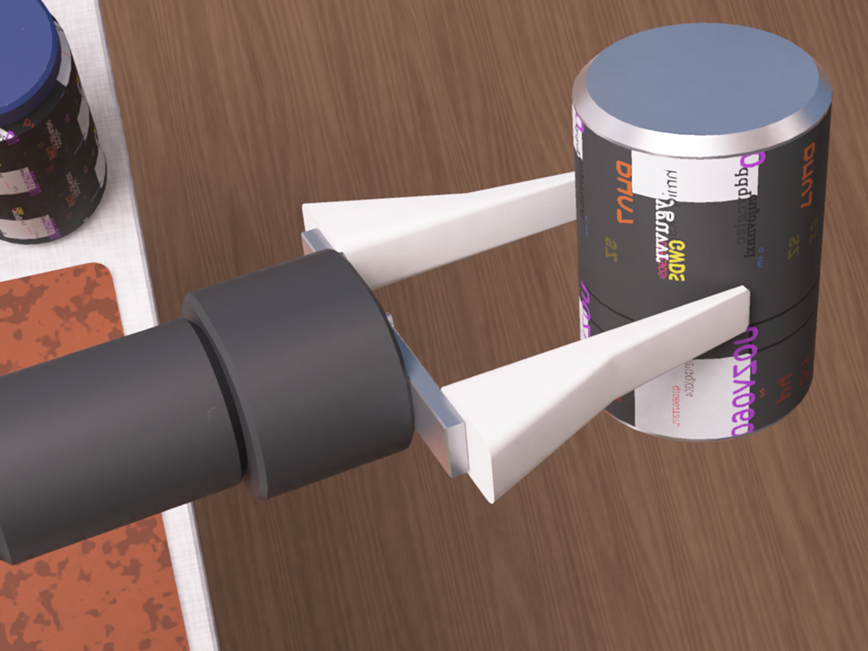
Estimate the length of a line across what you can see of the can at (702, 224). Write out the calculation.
True size ≈ 12.7 cm
Endpoints: (702, 23), (702, 442)
Apparent size = 442 − 23 = 419 px
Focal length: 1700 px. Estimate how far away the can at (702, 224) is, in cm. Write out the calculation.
Depth = focal length × true size / apparent size = 1700 × 12.7 / 419 = 51.5 cm
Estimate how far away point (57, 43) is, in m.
0.742
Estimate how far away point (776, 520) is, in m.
1.698
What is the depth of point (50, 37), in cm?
74.0
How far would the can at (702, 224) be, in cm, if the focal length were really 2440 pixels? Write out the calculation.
Depth = focal length × true size / apparent size = 2440 × 12.7 / 419 = 74.0 cm
